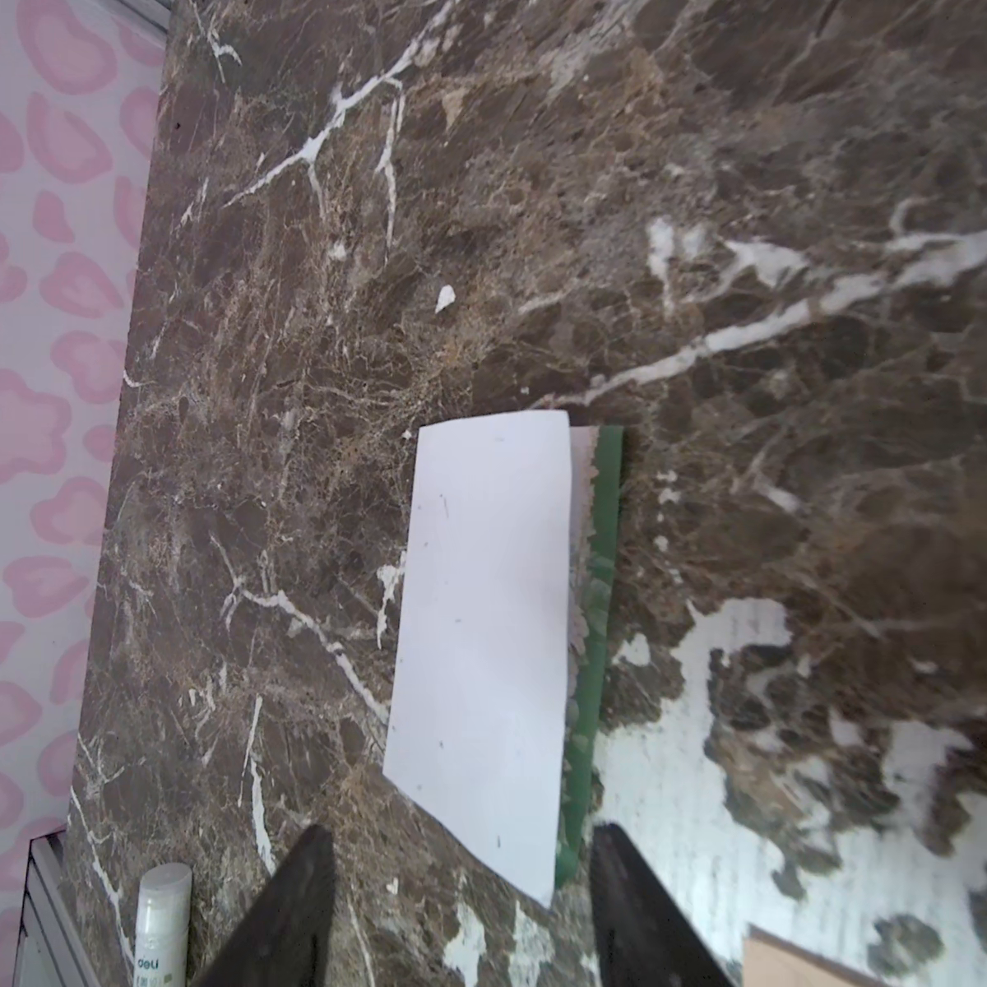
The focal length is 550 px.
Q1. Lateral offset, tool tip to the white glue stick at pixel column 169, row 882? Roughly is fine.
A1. 0.15 m to the left

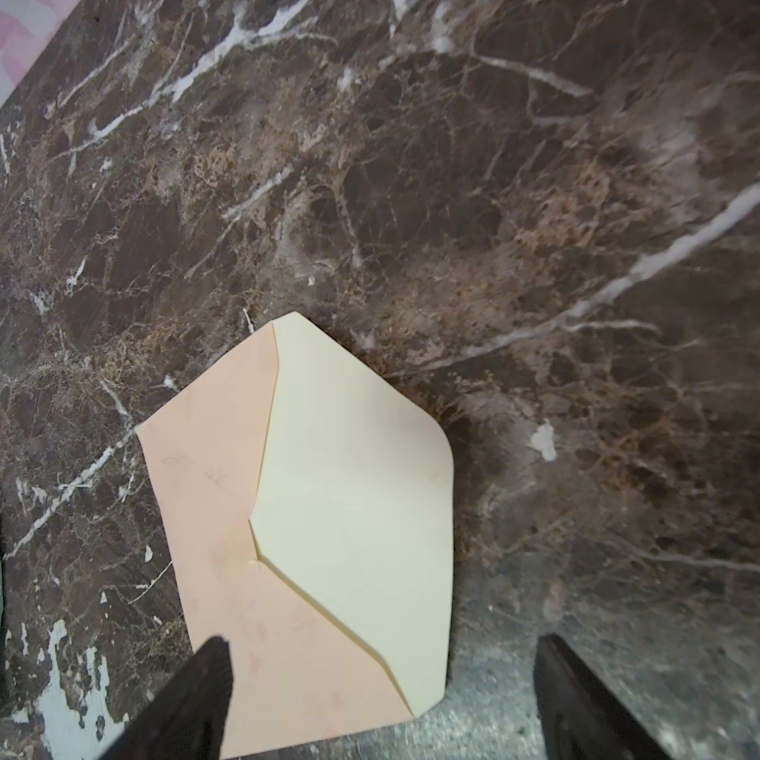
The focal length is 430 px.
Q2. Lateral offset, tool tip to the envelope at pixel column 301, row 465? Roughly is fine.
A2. 0.03 m to the left

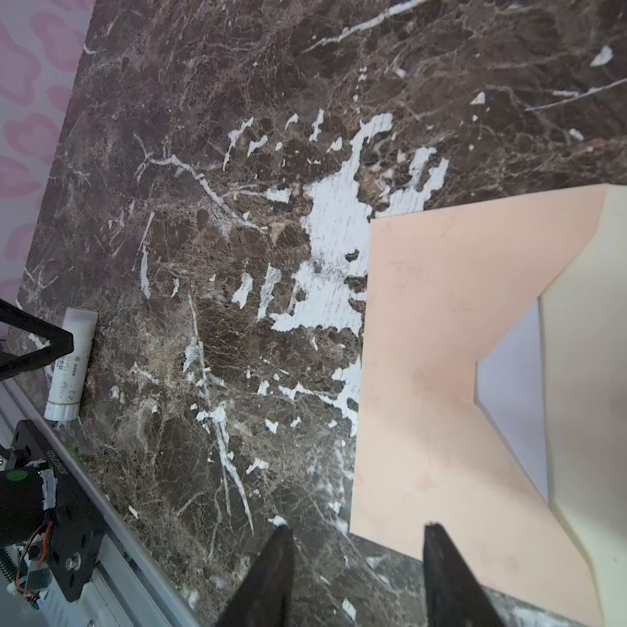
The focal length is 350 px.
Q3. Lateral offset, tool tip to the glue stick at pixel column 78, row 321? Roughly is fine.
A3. 0.26 m to the left

